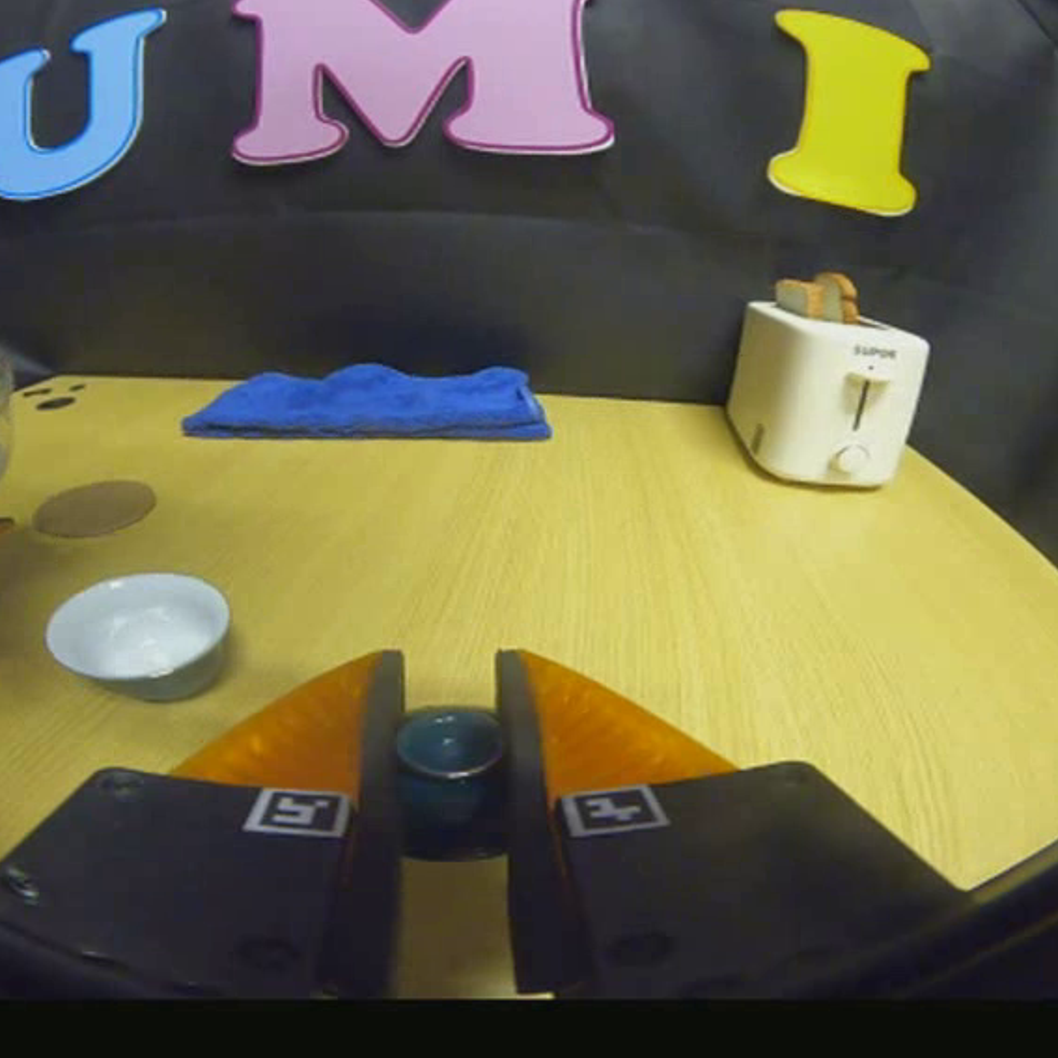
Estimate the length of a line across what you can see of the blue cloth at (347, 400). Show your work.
Physical size ≈ 33.8 cm
Edge pixels: (213, 400), (538, 402)
Apparent size = √((538 - 213)² + (402 - 400)²) = 325 px
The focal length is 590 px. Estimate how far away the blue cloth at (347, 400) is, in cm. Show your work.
Distance from the camera = focal length × physical size / apparent size = 590 × 33.8 / 325 = 61.4 cm
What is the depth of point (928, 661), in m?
0.222
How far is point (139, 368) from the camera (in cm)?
70.8
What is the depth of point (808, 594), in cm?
29.9
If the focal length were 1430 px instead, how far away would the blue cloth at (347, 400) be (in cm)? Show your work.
Distance from the camera = focal length × physical size / apparent size = 1430 × 33.8 / 325 = 148.7 cm
